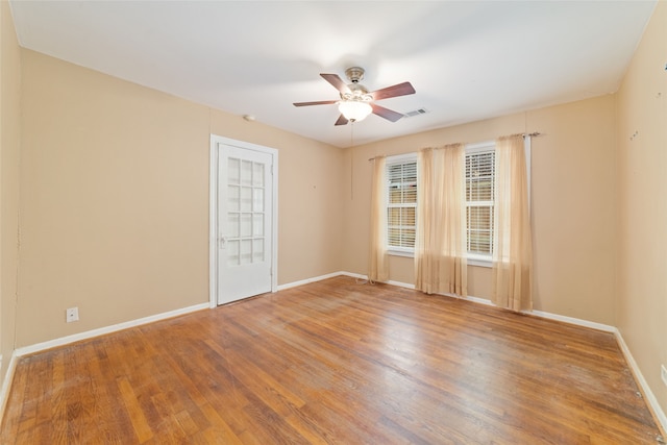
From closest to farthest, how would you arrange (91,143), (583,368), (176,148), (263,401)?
(263,401), (583,368), (91,143), (176,148)

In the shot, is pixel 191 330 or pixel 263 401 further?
pixel 191 330

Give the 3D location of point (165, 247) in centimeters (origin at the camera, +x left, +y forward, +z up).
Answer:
(203, 318, -30)

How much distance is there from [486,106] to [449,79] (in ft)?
3.25

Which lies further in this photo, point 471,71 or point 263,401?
point 471,71

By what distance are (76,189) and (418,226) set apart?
172 inches

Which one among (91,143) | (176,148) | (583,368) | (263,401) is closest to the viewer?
(263,401)

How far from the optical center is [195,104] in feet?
11.2

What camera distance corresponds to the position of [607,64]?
2424 mm

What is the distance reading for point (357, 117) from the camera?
2.67 m

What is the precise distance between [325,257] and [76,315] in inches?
142

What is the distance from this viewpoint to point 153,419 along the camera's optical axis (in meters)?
1.65

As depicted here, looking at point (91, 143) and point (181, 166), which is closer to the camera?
point (91, 143)

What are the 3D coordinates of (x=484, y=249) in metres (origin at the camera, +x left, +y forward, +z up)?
(-2.27, 3.98, -0.41)

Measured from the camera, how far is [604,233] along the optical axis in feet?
9.87

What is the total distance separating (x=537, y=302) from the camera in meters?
3.40

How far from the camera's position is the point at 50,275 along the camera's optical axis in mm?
2447

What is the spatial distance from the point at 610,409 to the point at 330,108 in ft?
12.4

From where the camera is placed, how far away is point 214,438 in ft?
4.96

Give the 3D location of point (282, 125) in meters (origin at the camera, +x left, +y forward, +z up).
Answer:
(0.81, 4.25, 1.56)

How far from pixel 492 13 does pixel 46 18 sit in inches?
129

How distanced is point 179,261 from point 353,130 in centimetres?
327

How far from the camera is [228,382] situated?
2.02m
